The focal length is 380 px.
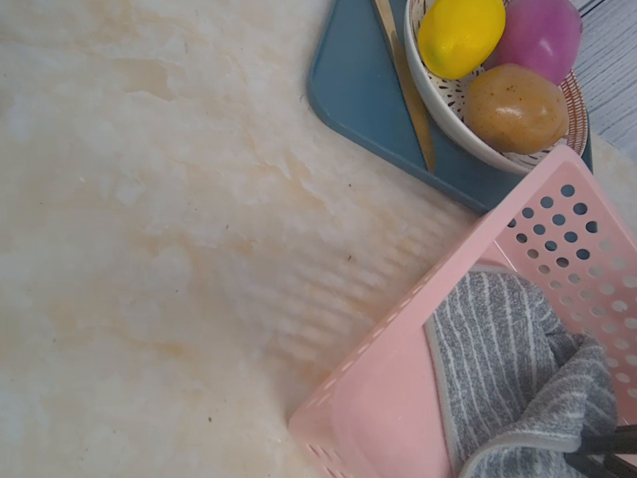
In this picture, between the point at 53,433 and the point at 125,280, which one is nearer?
the point at 53,433

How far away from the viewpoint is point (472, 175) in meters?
0.349

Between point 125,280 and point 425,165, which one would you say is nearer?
point 125,280

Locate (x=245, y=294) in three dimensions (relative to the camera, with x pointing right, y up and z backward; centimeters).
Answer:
(-4.4, -3.1, -22.3)

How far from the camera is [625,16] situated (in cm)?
42.2

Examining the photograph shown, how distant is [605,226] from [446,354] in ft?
0.420

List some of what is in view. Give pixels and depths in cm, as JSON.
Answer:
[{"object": "wooden utensil", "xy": [398, 52], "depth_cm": 35.5}, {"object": "dishcloth", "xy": [515, 355], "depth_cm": 29.3}]

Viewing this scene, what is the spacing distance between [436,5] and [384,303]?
23.7cm

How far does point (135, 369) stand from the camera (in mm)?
182

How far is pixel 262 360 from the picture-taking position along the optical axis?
21.4cm

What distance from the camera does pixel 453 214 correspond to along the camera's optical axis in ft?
1.073

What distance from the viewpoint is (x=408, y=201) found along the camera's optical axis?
1.016 ft

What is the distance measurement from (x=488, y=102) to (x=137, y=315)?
299 mm

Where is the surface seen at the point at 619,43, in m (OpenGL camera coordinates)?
(0.304, 0.186, -0.439)

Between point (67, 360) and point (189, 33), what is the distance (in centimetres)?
21.7

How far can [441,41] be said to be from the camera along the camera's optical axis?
33.4cm

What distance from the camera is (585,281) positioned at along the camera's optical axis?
29.5cm
